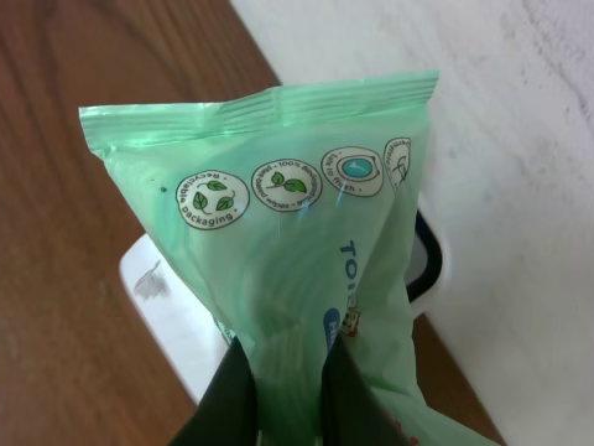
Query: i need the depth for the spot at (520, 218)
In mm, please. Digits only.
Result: 202
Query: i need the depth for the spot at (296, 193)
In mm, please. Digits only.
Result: 86
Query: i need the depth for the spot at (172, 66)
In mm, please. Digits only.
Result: 241
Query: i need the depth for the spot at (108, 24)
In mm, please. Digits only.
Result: 229
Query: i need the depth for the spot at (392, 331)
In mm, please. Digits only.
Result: 91
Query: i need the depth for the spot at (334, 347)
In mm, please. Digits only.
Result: 83
